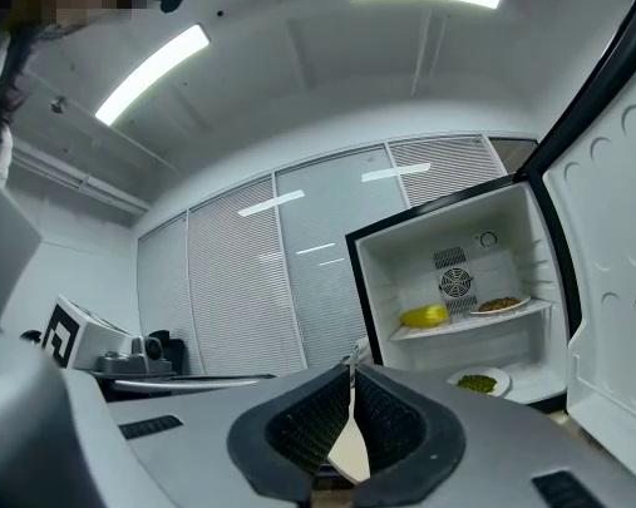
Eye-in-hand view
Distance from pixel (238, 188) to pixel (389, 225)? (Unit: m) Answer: 1.95 m
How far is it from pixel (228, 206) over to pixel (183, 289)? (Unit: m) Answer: 0.99 m
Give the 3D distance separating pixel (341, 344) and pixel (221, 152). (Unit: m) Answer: 2.51 m
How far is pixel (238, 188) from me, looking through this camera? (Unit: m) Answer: 1.94 m
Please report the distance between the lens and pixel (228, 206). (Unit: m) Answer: 1.92 m
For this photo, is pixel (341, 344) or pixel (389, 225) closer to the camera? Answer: pixel (389, 225)
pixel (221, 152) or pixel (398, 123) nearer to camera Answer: pixel (398, 123)
